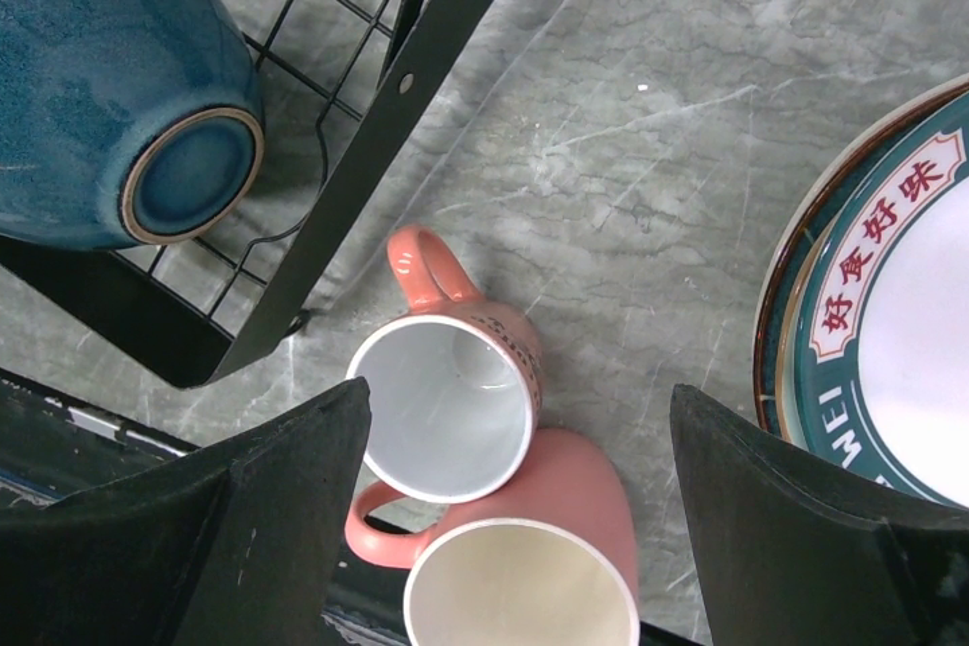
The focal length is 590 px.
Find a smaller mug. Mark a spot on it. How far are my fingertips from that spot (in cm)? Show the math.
Where the fingertips would meet: pixel (516, 393), depth: about 14.9 cm
Smaller mug: pixel (447, 362), depth: about 28.4 cm
Forward = object depth - fingertip depth = 28.4 - 14.9 = 13.5 cm
Right of the fingertips: about -3.9 cm
Down from the fingertips: about 0.2 cm
Distance = sqrt(forward^2 + right^2 + down^2) = sqrt(13.5^2 + (-3.9)^2 + 0.2^2) = 14.1 cm
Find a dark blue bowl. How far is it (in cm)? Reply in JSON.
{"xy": [111, 111], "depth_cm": 17.5}
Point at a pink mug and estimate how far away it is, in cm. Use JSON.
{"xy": [522, 578], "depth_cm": 21.5}
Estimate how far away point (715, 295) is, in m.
0.267
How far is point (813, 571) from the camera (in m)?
0.070
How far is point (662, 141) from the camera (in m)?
0.255
